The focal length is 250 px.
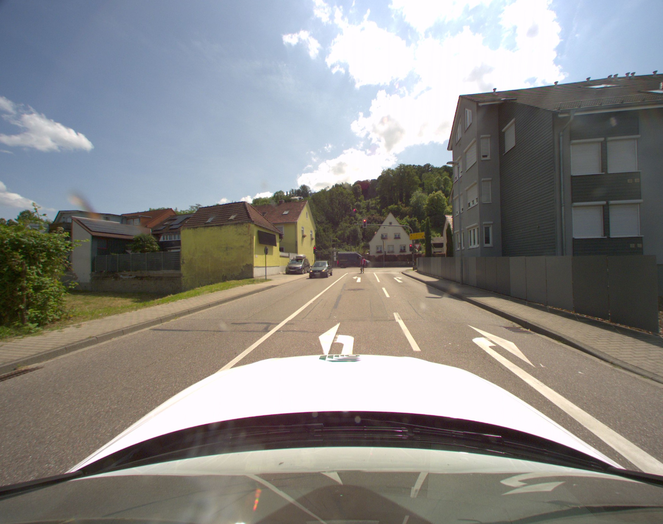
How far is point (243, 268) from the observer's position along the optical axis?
2068cm

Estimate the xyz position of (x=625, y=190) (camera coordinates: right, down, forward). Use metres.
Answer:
(11.92, -2.85, 10.22)

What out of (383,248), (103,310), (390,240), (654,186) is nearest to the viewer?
(103,310)

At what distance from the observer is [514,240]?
13664mm

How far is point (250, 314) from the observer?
23.6ft

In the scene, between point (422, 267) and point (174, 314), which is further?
point (422, 267)

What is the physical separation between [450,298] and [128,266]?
3202cm

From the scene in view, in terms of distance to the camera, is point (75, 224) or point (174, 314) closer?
point (174, 314)

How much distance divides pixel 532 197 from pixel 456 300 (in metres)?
7.42

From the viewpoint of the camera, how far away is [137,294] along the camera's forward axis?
82.2ft

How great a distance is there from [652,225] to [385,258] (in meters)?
39.8

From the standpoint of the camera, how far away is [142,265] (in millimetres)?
26087

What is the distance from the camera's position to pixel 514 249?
45.0 feet

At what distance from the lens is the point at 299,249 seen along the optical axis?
3161cm

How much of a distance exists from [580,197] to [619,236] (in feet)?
7.21

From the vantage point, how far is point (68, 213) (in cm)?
3712

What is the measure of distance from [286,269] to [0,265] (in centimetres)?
2218

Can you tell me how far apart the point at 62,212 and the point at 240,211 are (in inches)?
1421

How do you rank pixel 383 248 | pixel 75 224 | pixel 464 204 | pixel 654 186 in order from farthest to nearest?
pixel 383 248 → pixel 75 224 → pixel 464 204 → pixel 654 186

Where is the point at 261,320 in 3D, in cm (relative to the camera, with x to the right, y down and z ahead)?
(-195, 153, 645)

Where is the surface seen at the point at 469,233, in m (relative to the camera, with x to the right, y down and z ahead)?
(9.14, -1.81, 16.96)

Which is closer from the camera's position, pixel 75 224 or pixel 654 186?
pixel 654 186

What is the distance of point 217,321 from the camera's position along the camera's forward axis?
6.37m
